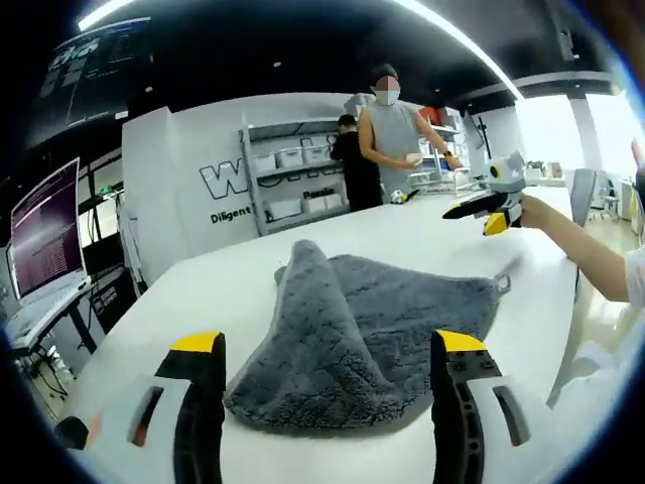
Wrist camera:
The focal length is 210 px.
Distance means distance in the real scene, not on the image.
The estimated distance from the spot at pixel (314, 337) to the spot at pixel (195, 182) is 276.6 cm.
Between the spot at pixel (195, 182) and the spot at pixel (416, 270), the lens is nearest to the spot at pixel (416, 270).
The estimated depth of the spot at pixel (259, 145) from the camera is 255.5 cm.
